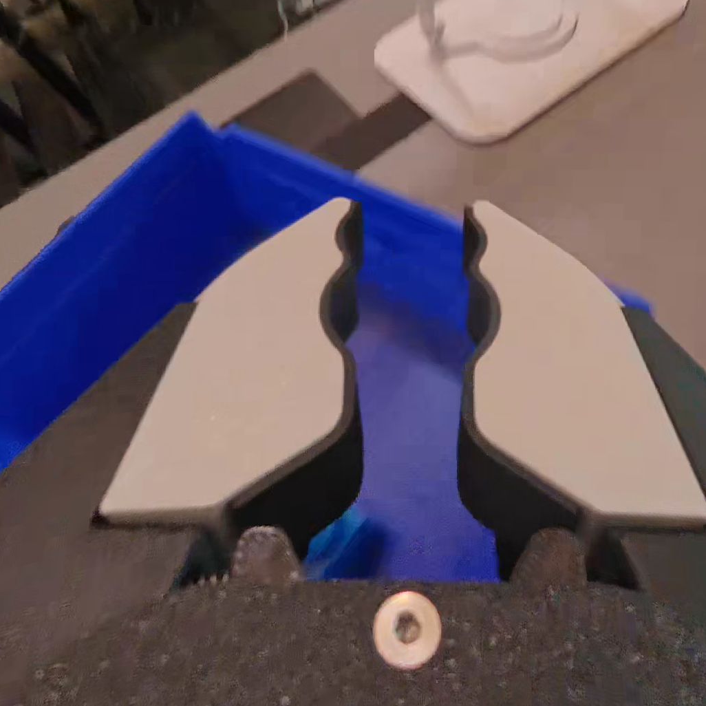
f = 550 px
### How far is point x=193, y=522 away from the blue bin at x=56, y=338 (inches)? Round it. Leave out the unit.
12

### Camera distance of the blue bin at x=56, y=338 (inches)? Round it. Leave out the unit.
13

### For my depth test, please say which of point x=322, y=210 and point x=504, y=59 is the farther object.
point x=504, y=59

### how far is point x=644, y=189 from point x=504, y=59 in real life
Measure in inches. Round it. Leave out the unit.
6

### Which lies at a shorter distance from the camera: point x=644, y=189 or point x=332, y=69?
point x=644, y=189

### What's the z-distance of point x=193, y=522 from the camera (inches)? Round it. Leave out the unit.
3

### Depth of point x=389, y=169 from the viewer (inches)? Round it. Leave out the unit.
16

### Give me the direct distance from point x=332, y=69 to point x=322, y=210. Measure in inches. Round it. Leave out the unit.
16

